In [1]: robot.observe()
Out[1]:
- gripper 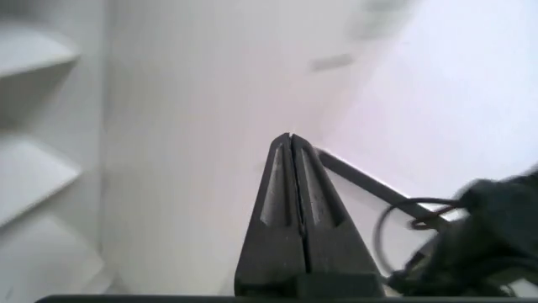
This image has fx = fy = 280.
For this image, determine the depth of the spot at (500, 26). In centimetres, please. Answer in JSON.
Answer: {"result_cm": 36.5}
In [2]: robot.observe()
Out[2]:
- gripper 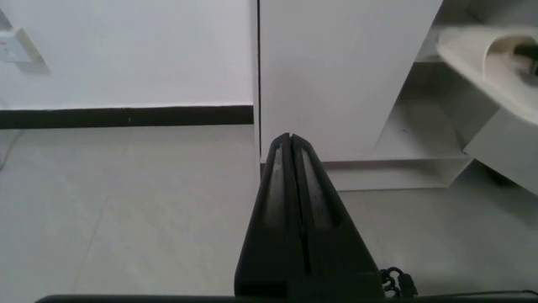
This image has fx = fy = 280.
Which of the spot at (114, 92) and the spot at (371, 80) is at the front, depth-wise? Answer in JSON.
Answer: {"result": "spot at (371, 80)"}
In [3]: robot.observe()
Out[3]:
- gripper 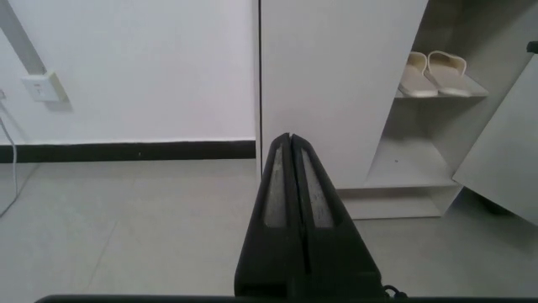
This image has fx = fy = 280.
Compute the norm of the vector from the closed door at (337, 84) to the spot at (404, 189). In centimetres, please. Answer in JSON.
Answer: {"result_cm": 51.1}
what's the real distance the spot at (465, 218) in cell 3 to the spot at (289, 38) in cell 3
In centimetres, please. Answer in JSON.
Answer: {"result_cm": 78.7}
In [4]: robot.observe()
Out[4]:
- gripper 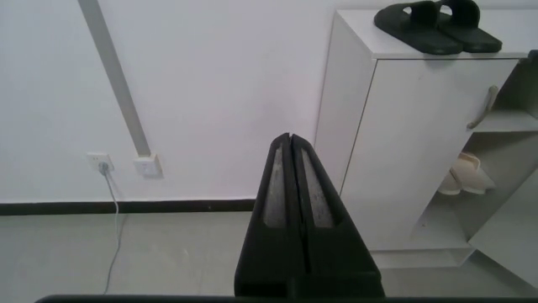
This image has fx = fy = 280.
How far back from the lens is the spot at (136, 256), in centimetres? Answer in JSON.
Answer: {"result_cm": 104.0}
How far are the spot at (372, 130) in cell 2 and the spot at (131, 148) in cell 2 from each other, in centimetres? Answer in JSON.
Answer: {"result_cm": 69.3}
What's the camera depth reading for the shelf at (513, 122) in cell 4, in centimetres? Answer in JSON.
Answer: {"result_cm": 66.3}
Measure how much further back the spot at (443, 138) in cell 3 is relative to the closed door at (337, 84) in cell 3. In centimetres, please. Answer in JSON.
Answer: {"result_cm": 25.2}
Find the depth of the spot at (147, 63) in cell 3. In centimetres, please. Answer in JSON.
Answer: {"result_cm": 76.2}
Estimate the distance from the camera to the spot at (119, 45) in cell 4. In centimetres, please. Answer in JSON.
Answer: {"result_cm": 73.9}
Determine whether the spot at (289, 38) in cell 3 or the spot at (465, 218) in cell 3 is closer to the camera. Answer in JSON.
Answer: {"result": "spot at (289, 38) in cell 3"}
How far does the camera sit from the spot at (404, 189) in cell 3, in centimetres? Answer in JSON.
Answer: {"result_cm": 84.7}
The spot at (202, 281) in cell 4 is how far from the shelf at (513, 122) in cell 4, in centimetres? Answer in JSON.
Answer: {"result_cm": 106.1}
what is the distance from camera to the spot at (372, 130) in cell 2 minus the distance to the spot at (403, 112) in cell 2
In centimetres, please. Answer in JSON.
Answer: {"result_cm": -16.5}
